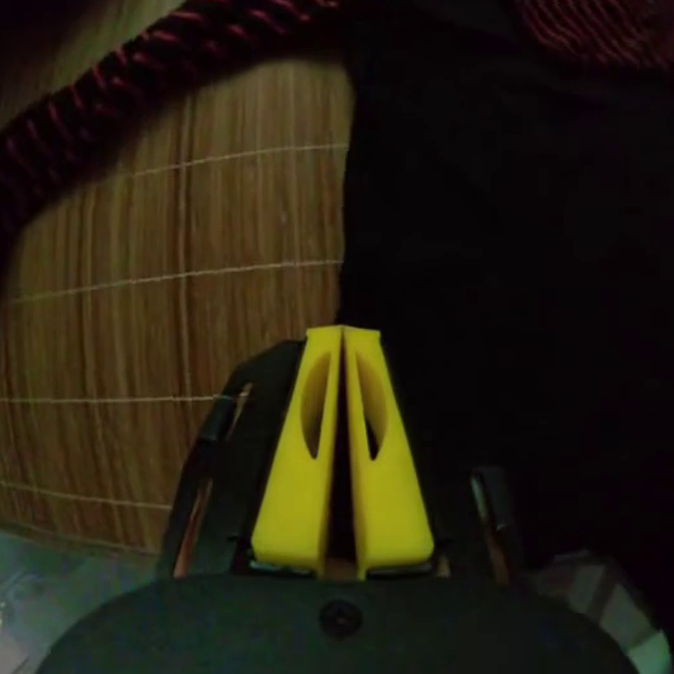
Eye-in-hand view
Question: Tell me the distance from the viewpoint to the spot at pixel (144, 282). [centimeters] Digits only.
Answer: 22.3

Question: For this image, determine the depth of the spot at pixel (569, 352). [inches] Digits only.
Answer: 8.4

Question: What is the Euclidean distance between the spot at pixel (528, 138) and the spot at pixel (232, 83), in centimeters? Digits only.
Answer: 21.7

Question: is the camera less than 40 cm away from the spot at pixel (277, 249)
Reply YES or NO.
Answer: YES.

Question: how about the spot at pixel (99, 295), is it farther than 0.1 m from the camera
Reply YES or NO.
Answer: YES.

